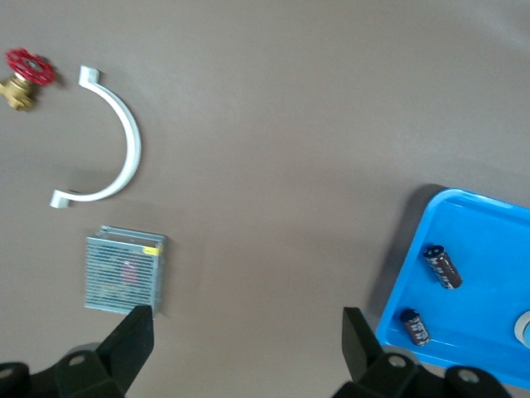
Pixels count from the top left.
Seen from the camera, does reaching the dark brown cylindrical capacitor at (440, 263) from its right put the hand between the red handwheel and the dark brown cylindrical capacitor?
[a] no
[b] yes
a
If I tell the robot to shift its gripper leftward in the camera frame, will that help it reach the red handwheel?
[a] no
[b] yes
b
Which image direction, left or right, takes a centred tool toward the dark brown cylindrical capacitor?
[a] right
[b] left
a
